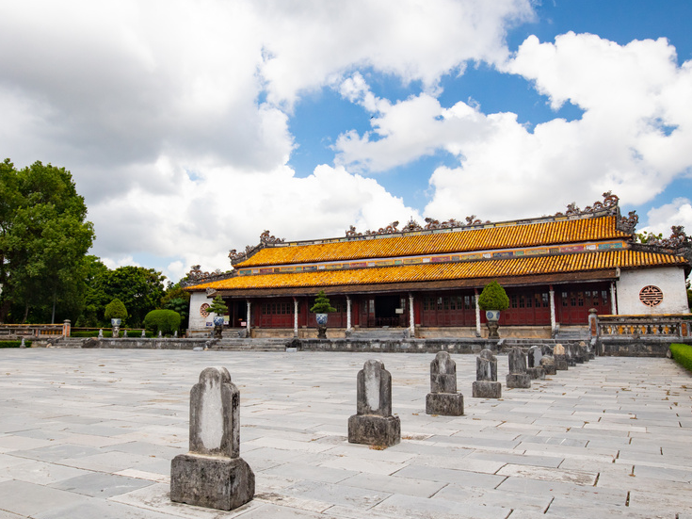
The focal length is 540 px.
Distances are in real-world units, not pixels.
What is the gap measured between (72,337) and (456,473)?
39.0 meters

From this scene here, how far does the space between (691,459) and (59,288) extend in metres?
42.1

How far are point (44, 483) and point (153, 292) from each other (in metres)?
54.2

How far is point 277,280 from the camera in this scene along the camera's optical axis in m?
43.5

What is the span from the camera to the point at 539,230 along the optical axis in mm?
39851

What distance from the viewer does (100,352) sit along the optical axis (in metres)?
29.3

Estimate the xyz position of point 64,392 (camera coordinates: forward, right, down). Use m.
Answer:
(10.70, -5.79, 2.73)

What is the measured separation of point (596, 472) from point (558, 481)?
1.94 feet

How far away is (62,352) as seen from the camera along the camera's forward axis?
2892 centimetres

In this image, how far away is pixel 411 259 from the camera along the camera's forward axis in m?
41.6

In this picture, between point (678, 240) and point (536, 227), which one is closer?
point (678, 240)

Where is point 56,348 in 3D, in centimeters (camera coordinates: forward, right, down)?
(3359, -1878, 584)

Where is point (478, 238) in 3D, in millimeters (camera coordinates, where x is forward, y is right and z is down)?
(41409, 9701, -1604)

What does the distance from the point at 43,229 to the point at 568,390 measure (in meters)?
37.2

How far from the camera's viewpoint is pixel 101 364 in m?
19.3

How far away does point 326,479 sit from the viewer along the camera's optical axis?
4.87m

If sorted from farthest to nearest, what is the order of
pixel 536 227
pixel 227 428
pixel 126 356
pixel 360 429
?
pixel 536 227 → pixel 126 356 → pixel 360 429 → pixel 227 428

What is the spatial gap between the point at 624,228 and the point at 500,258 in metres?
7.68

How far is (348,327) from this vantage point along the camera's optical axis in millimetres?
38910

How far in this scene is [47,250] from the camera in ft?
120

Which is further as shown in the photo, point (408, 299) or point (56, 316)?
point (56, 316)

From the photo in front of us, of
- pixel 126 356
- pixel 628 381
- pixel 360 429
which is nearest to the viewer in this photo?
pixel 360 429

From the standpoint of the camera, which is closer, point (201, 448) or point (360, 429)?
point (201, 448)
